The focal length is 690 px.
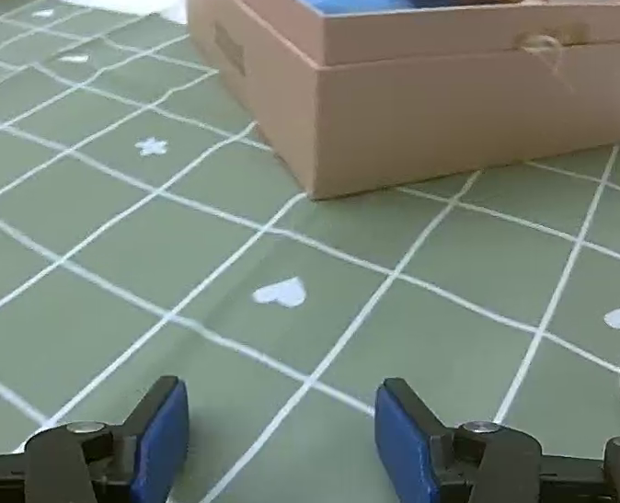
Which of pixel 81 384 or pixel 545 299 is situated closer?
pixel 81 384

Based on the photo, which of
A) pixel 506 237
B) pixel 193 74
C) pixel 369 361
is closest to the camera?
pixel 369 361

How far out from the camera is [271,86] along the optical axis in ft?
0.85

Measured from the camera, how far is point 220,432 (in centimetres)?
16.4

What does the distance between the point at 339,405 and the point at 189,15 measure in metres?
0.27

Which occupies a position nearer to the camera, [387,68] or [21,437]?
[21,437]

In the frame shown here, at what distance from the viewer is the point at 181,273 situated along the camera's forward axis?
0.21m

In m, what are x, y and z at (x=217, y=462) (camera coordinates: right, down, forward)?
(-0.022, 0.050, 0.157)

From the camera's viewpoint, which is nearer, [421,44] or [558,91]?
[421,44]

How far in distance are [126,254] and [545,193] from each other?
0.510 feet

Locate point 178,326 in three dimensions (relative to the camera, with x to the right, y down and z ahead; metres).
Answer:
(-0.037, 0.022, 0.193)

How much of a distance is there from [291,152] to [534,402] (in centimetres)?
13.2

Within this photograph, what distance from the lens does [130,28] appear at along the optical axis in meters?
0.39

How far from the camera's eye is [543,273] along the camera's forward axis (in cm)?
21.5

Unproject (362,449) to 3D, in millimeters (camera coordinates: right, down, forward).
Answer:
(13, 48, 161)

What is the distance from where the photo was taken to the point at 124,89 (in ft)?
1.04

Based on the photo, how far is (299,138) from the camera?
0.24 metres

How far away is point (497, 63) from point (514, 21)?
17 millimetres

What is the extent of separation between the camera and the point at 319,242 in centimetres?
22.6

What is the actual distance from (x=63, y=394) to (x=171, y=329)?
36 millimetres

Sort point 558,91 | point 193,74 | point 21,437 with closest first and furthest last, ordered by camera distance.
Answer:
point 21,437 → point 558,91 → point 193,74

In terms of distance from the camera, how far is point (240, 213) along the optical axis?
238mm
